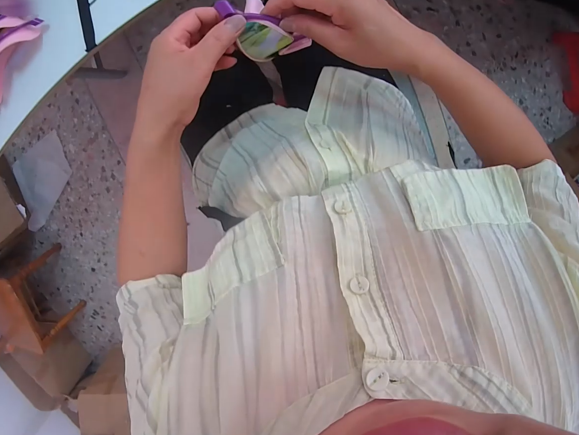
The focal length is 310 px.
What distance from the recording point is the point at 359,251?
8.19 inches

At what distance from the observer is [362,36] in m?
0.217

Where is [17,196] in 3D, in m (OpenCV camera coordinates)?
(-1.120, -0.152, 0.913)

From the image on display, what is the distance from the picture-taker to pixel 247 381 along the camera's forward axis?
164 mm

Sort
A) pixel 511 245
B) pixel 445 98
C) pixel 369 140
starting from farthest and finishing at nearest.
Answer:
pixel 369 140, pixel 445 98, pixel 511 245

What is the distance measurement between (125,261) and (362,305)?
253 mm

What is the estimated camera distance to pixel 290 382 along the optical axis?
159 mm

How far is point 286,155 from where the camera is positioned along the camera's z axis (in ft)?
1.027

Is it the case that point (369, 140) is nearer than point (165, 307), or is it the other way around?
point (165, 307)

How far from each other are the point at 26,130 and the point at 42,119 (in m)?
0.111

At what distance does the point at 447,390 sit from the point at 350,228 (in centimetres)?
12.5

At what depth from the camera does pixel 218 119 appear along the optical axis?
47.1 centimetres

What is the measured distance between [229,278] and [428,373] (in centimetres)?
14.6

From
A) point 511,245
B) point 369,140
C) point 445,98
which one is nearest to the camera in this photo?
point 511,245

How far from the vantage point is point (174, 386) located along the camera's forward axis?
17.6 cm

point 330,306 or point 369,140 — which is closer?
point 330,306

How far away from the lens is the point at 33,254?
121.0 centimetres

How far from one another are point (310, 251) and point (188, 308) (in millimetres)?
109

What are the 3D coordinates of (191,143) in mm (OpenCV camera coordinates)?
(-150, -120, 460)

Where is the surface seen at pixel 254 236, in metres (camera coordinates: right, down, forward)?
(-0.025, 0.014, 0.218)

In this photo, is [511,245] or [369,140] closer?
[511,245]

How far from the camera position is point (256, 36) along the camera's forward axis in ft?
1.092

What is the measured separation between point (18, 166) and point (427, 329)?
1.586 meters
